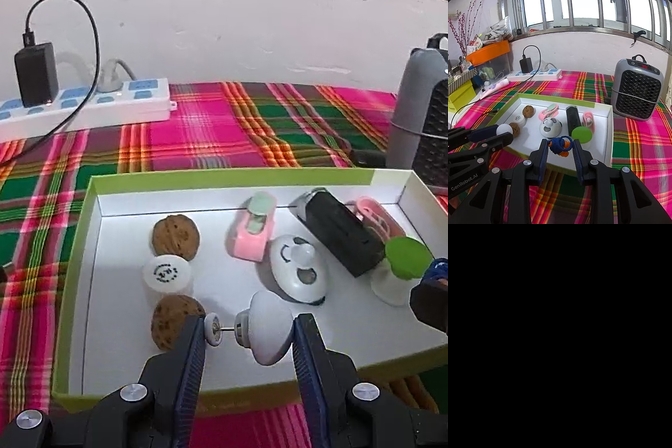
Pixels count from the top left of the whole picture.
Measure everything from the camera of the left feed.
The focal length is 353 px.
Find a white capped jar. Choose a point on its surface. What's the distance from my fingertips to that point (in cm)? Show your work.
Where the fingertips would meet: at (247, 326), depth ≈ 13.1 cm
White capped jar: at (166, 275), depth ≈ 18.0 cm
Ahead = object depth - fingertip depth = 18.0 - 13.1 = 4.9 cm
Right of the fingertips ≈ -4.2 cm
Down from the fingertips ≈ -1.3 cm
Distance = √(ahead² + right² + down²) = √(4.9² + (-4.2)² + (-1.3)²) = 6.6 cm
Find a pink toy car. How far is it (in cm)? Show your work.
Pixel: (252, 229)
Opposite edges: (236, 221), (272, 230)
Apparent span = √((272 - 236)² + (230 - 221)²) = 37 px
Real span ≈ 2.2 cm
Distance from the camera = focal length × real span / apparent span = 353 × 2.2 / 37 = 21.0 cm
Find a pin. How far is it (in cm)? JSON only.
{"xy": [268, 330], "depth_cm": 10.8}
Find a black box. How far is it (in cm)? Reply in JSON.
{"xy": [343, 233], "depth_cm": 21.8}
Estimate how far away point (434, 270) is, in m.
0.14
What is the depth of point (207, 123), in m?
0.36
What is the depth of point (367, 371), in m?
0.14
